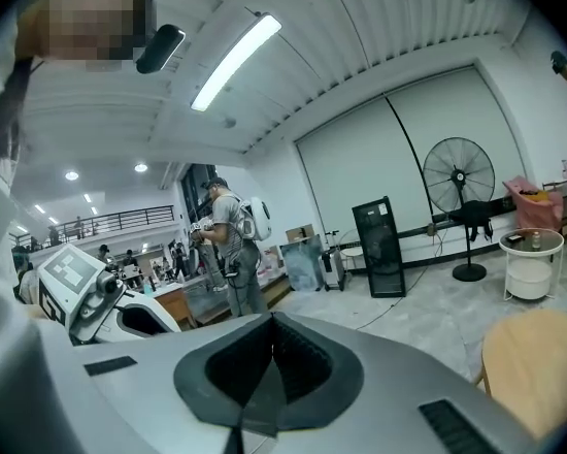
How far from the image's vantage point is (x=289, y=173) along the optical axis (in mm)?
2905

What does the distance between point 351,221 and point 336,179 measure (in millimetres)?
776

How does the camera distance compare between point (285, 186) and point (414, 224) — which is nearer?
point (414, 224)

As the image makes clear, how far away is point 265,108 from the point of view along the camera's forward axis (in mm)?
2244

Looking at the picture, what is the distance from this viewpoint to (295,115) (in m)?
2.547

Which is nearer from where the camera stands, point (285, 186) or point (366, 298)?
point (366, 298)

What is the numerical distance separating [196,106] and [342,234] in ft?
9.255

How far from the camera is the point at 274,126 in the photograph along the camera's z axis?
2.779 m

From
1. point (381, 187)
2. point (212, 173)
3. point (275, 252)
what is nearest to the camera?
point (381, 187)

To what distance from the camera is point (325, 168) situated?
106.72 inches

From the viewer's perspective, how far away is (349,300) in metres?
1.724

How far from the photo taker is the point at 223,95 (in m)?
1.685

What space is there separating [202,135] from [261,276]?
8.897 ft

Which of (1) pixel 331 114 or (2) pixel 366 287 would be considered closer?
(2) pixel 366 287

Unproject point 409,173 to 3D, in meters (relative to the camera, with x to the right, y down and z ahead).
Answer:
(1.906, -0.816, 1.956)

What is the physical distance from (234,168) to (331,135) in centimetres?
240.5

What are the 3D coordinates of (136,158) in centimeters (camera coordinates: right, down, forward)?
(-209.1, -103.3, 160.7)

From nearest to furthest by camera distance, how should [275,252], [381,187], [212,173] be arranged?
1. [381,187]
2. [275,252]
3. [212,173]

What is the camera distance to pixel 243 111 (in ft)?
7.040

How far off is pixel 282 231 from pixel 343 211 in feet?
4.087

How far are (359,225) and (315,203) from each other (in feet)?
4.496

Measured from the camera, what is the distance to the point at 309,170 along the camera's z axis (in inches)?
113.55

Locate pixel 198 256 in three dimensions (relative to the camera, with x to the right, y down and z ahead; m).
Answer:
(-1.538, 0.524, 2.539)
